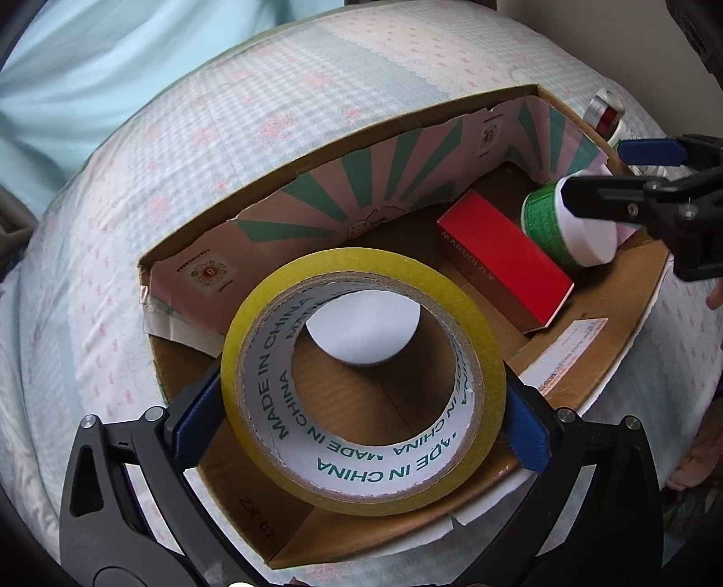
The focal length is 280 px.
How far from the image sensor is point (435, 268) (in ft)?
0.680

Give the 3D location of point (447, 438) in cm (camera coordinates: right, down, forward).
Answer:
(3.3, 6.1, 8.9)

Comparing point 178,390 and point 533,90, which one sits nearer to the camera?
point 178,390

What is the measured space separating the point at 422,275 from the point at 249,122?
12.70 inches

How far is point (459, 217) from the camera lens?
0.585 ft

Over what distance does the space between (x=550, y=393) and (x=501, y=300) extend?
0.088 metres

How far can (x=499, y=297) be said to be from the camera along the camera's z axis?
17.7cm

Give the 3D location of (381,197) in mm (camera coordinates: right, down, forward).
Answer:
(14, -54, 185)

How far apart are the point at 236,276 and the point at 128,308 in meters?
0.177

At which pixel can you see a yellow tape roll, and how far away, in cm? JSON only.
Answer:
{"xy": [362, 492], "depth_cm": 7.9}

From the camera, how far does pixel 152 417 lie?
0.061 metres

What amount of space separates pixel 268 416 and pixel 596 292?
0.715 ft

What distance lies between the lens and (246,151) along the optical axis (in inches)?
10.56

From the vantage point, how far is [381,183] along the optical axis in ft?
0.567

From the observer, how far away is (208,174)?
0.264 metres

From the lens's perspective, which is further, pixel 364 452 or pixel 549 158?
pixel 549 158

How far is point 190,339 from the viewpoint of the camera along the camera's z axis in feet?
0.421

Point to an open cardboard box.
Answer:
[624, 316]

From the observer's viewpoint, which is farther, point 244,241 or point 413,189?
point 413,189
